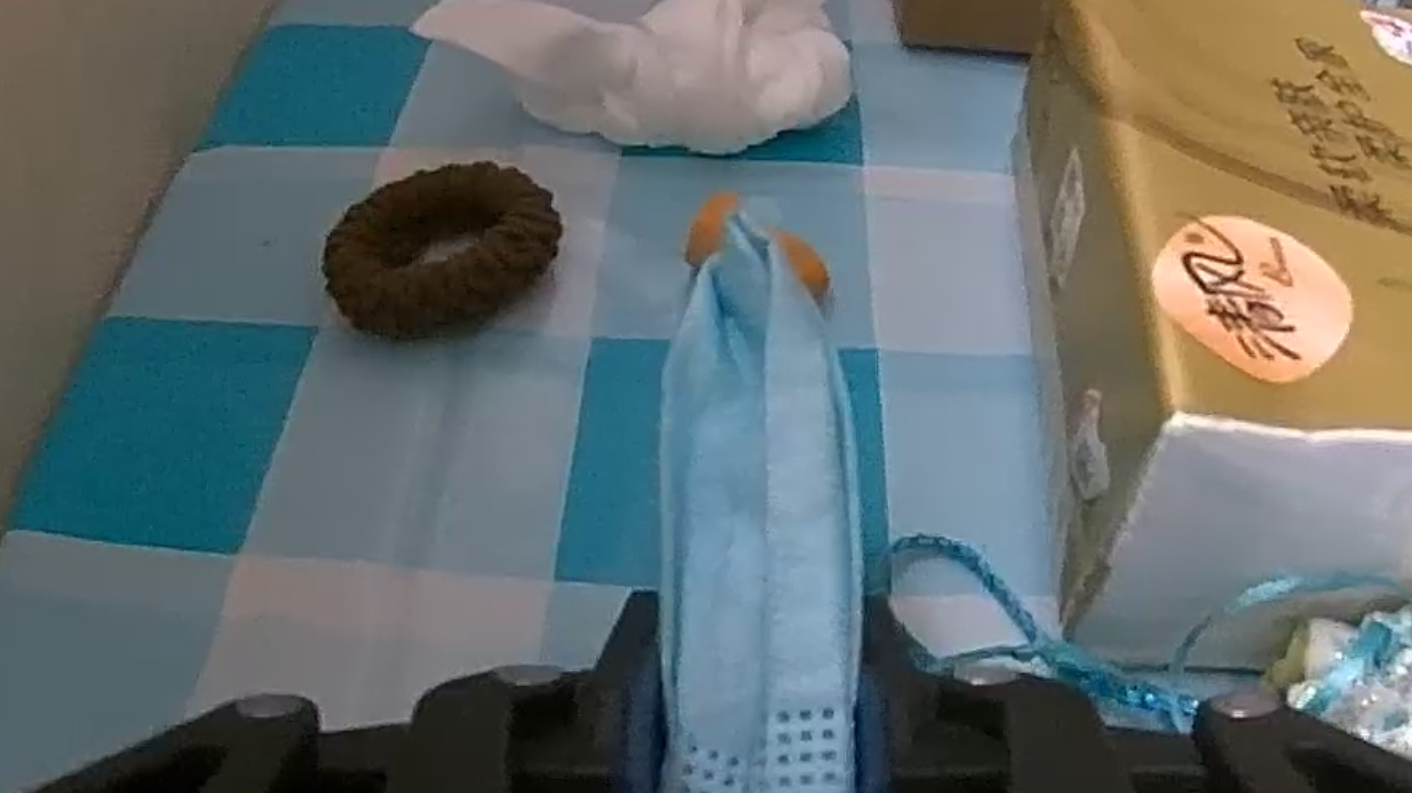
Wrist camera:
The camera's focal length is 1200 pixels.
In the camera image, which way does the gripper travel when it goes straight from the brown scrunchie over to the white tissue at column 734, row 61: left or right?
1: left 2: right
2
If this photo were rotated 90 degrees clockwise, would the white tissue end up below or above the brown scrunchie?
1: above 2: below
2
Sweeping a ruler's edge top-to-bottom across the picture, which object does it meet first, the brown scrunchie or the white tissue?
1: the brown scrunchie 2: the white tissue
2
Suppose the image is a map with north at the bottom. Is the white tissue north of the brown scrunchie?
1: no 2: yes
1
